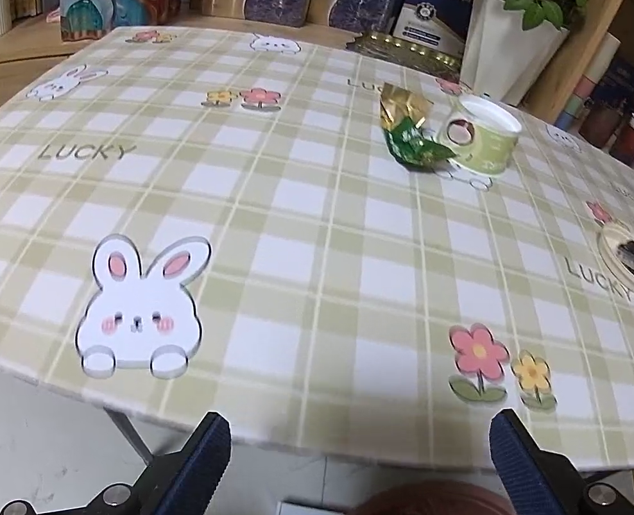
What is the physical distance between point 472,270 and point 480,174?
0.144m

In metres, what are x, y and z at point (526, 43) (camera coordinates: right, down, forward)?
(0.327, -0.368, 0.515)

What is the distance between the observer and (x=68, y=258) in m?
0.211

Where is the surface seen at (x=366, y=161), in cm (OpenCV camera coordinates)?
(4.1, -8.3, 33.1)

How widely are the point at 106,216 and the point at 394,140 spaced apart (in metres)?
0.248

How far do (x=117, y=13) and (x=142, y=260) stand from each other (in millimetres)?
605

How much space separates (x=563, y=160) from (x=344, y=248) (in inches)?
16.02

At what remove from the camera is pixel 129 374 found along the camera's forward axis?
173 millimetres

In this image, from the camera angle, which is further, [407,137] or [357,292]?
[407,137]

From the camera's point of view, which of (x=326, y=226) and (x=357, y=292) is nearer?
(x=357, y=292)

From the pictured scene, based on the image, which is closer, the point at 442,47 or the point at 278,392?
the point at 278,392

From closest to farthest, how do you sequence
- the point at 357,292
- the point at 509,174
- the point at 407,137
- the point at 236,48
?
the point at 357,292 → the point at 407,137 → the point at 509,174 → the point at 236,48

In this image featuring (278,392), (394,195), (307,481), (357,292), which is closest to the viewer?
(278,392)

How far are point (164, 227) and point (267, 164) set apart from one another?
0.100 meters

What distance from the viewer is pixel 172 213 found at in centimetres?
25.0

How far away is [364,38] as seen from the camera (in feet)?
2.258

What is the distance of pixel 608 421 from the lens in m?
0.197

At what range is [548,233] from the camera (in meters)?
0.324

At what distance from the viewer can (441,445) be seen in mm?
175

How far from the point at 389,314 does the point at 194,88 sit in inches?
12.42

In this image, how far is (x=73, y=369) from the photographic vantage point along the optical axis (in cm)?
16.8

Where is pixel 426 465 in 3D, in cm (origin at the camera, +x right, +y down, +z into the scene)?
(5.2, 10.1, 16.8)

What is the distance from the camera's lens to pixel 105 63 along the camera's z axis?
412 mm
